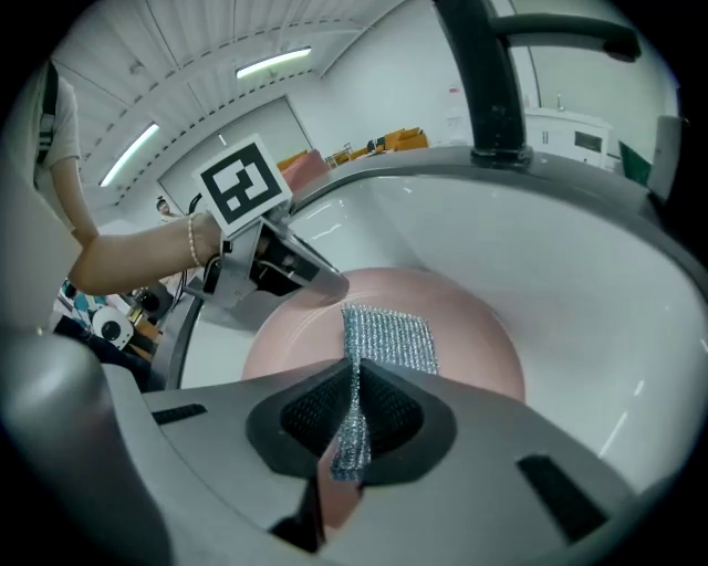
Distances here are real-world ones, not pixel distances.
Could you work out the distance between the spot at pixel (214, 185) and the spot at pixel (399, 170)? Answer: 19.3 centimeters.
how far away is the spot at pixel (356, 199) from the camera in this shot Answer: 25.2 centimeters.
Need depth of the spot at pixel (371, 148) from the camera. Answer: 321.5 centimeters.
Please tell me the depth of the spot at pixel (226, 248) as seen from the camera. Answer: 12.4 centimeters.
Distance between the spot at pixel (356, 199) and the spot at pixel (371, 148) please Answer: 414.0 centimeters.
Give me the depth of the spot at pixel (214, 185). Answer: 9.7 centimeters.
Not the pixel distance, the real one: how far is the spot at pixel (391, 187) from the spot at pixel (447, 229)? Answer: 9.6 centimeters.
